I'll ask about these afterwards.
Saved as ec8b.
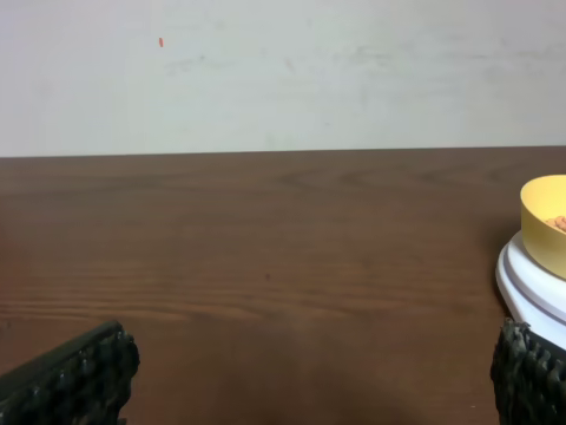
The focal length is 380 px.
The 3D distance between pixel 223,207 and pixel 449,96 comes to thirty-seven centimetres.
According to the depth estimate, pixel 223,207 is forty-eight centimetres from the camera.
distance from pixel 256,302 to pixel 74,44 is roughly forty-seven centimetres
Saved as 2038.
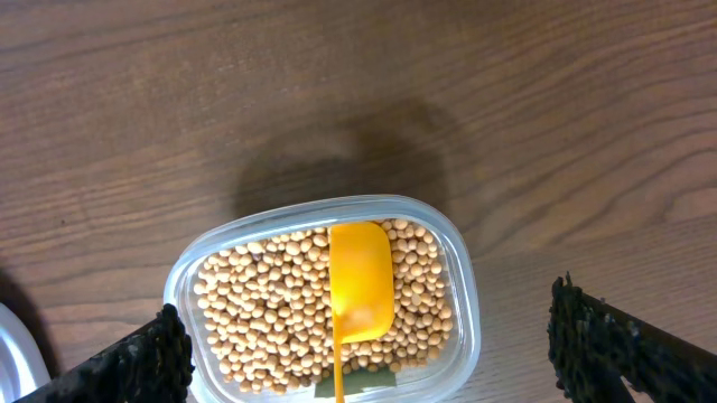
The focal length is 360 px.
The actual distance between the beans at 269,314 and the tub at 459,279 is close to eleven centimetres.
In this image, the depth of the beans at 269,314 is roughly twenty-one centimetres.
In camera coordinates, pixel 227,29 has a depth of twenty-three centimetres.
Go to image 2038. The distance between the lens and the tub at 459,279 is nineteen centimetres.
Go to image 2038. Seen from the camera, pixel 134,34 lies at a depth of twenty-three centimetres.
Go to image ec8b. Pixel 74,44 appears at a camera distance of fifty-six centimetres.
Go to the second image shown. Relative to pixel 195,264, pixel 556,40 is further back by four centimetres.
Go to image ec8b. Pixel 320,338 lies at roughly thirty centimetres from the camera.
